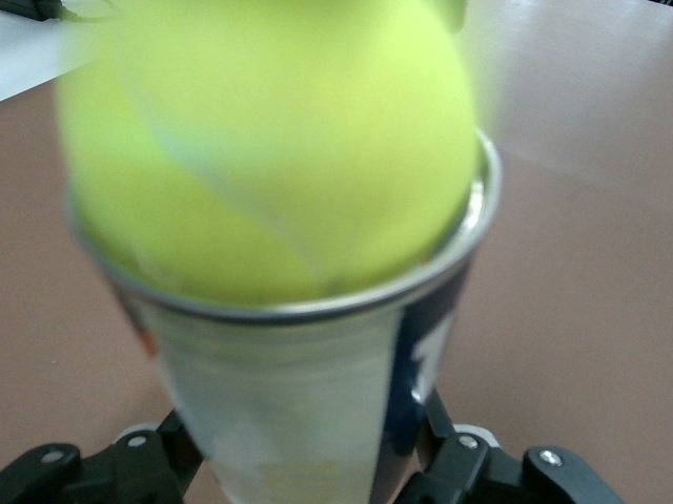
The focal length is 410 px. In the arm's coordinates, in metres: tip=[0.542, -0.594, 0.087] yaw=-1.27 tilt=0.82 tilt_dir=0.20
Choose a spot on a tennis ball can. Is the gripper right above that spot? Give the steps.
Tennis ball can: at (306, 389)
Spot straight below the gripper: (314, 410)
Error right in the image ≈ -0.005 m
Error up in the image ≈ -0.022 m, after correcting for the viewing angle (in raw pixels, the point is above the landing spot)
Image right, in the arm's axes = (cos(yaw), sin(yaw)) = (cos(-1.27), sin(-1.27)) = (0.296, -0.955)
Image up, in the arm's axes = (-sin(yaw), cos(yaw)) = (0.955, 0.296)
Move = error right * image right + error up * image up = -0.005 * (0.296, -0.955) + (-0.022) * (0.955, 0.296) = (-0.022, -0.002) m
Goal = tip + move = (0.542, -0.594) + (-0.022, -0.002) = (0.520, -0.596) m
Distance to move = sqrt((-0.022)^2 + (-0.002)^2) = 0.022 m
Lined up (within 0.02 m)? 0.022 >= 0.02, so no
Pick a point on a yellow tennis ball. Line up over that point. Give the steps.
Yellow tennis ball: at (273, 147)
Spot straight below the gripper: (314, 410)
Error right in the image ≈ -0.019 m
Error up in the image ≈ 0.054 m
Image right, in the arm's axes = (cos(yaw), sin(yaw)) = (cos(-1.27), sin(-1.27)) = (0.296, -0.955)
Image up, in the arm's axes = (-sin(yaw), cos(yaw)) = (0.955, 0.296)
Move = error right * image right + error up * image up = -0.019 * (0.296, -0.955) + 0.054 * (0.955, 0.296) = (0.046, 0.034) m
Goal = tip + move = (0.542, -0.594) + (0.046, 0.034) = (0.588, -0.560) m
Distance to move = sqrt(0.046^2 + 0.034^2) = 0.057 m
Lined up before the move (within 0.02 m)? 0.057 >= 0.02, so no
